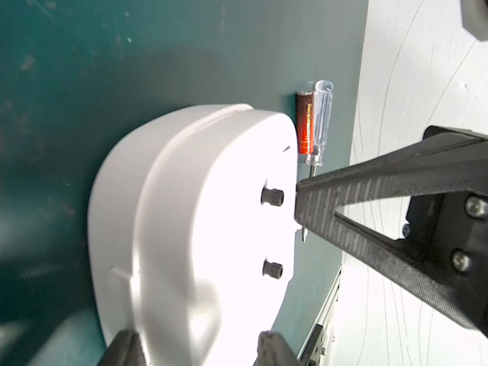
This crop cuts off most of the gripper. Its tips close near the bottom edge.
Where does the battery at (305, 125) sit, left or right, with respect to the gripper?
right
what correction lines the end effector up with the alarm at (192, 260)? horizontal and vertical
0.002 m left, 0.031 m up
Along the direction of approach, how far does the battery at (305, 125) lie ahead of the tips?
0.190 m
